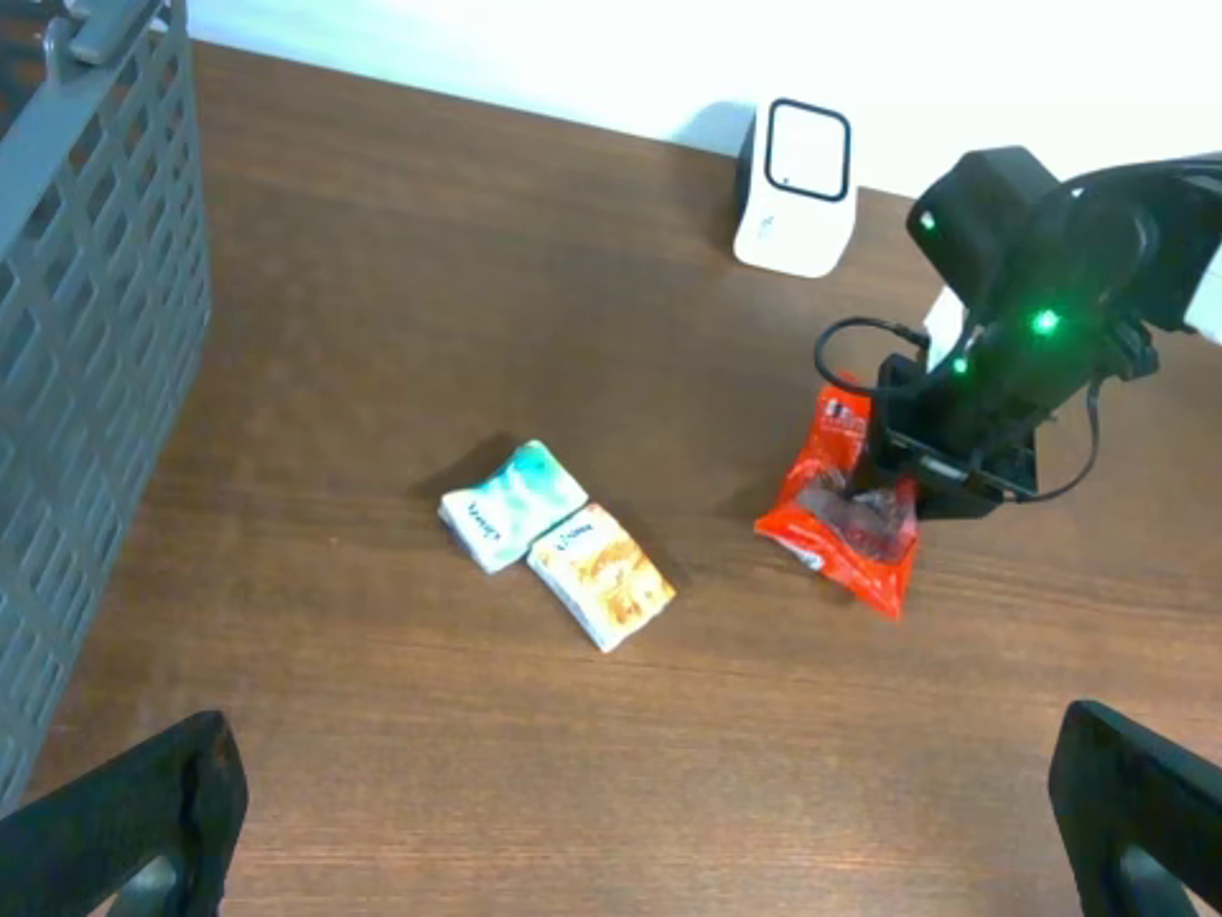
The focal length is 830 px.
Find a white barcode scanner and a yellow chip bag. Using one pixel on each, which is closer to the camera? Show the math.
White barcode scanner: at (795, 187), depth ≈ 65.2 cm
Yellow chip bag: at (586, 559), depth ≈ 48.4 cm
Comparison: 48.4 < 65.2
Closer to the camera: yellow chip bag
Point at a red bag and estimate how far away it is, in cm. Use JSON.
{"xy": [846, 533], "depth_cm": 52.2}
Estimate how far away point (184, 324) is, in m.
0.447
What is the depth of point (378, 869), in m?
0.405
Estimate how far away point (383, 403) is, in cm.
53.6
